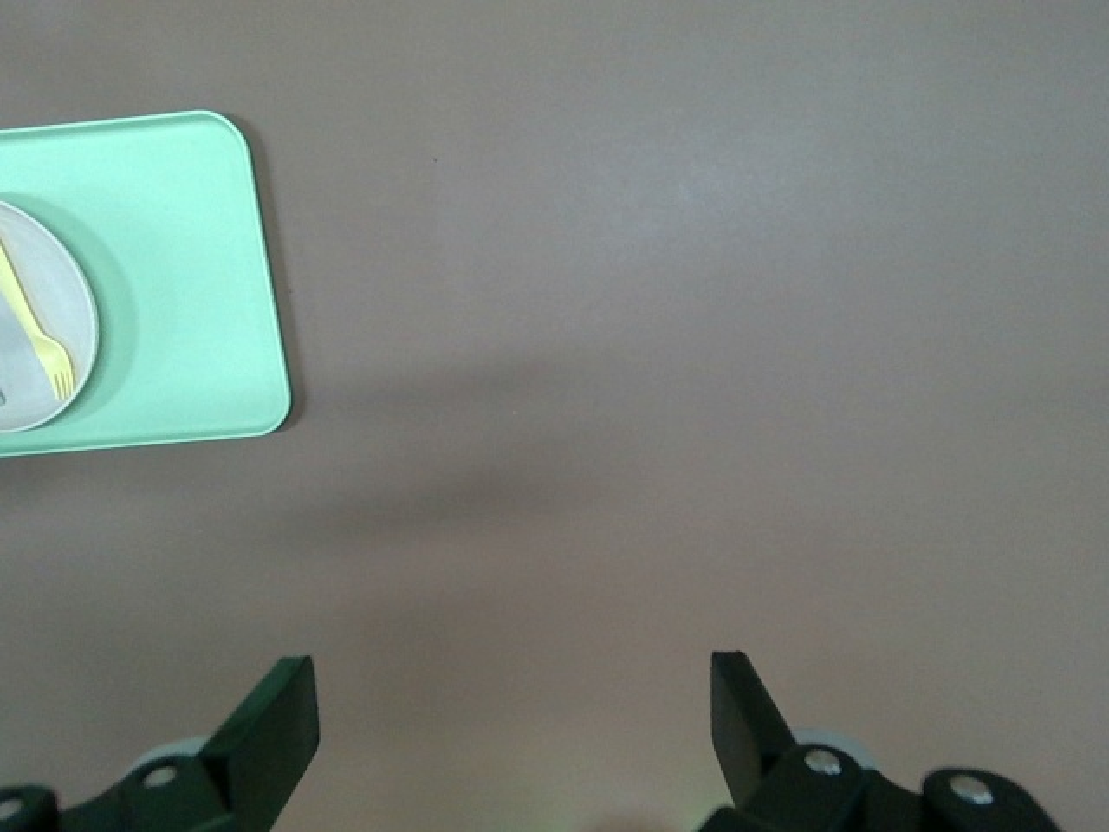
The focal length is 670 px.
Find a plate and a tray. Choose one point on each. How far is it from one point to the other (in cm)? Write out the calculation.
Plate: at (44, 312), depth ~ 56.6 cm
Tray: at (175, 260), depth ~ 55.7 cm
Offset in the image plane ~ 12.5 cm
Depth offset = 56.6 - 55.7 = 0.9 cm
Straight-line distance = sqrt(offset in the image plane**2 + depth offset**2) = sqrt(12.5**2 + 0.9**2) = 12.5 cm
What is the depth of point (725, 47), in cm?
51.1
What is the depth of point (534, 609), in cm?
61.5
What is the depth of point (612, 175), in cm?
53.4
